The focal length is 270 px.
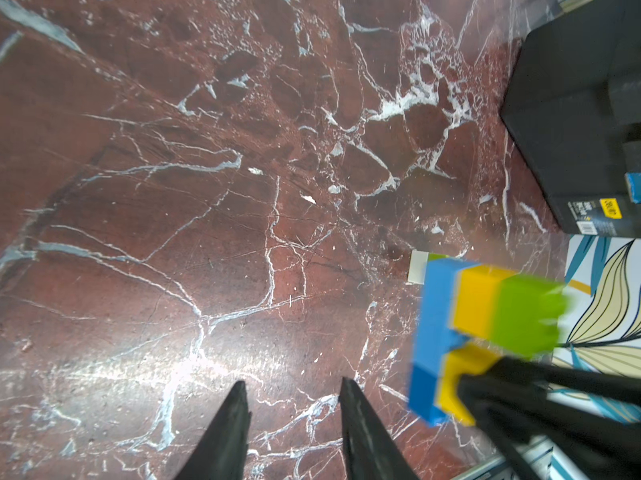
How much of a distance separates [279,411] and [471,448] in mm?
357

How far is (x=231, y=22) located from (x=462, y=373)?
25.5 cm

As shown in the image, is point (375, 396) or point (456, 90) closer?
point (375, 396)

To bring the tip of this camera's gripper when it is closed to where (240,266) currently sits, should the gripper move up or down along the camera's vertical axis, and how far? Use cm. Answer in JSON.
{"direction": "up", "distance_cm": 3.2}

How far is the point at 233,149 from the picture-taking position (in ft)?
0.592

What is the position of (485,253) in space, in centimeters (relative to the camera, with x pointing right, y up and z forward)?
(22.6, -1.8, 40.0)

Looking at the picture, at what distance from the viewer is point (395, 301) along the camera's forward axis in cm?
29.3

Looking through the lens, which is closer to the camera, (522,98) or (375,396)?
(375,396)

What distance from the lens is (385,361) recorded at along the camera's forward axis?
0.953 feet

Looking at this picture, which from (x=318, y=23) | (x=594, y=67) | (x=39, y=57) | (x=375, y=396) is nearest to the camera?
(x=39, y=57)

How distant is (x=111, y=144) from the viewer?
5.47 inches

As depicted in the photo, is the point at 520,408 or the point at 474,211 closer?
the point at 520,408

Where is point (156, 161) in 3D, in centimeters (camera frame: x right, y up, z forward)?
(-9.9, 4.5, 15.3)

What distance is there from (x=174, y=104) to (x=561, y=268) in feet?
2.380

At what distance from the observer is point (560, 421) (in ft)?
0.450

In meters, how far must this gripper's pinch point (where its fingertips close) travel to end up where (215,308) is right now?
0.107

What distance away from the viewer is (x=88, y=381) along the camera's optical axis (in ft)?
0.458

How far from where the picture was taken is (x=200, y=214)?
0.170 metres

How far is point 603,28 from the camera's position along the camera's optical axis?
33.1 cm

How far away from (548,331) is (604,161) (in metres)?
0.374

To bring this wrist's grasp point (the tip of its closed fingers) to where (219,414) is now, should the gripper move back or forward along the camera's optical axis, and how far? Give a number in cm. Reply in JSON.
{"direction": "back", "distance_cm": 2.1}

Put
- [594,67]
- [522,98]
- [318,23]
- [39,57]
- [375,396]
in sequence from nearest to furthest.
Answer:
[39,57] < [318,23] < [375,396] < [594,67] < [522,98]

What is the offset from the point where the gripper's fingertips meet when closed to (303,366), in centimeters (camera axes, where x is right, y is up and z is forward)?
(-0.6, -5.0, 13.3)

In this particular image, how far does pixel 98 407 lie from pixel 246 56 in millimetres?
227

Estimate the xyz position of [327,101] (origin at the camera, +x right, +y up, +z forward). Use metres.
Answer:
(0.005, 0.108, 0.225)

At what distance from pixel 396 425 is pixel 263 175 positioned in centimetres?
29.0

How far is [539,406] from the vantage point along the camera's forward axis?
0.472 ft
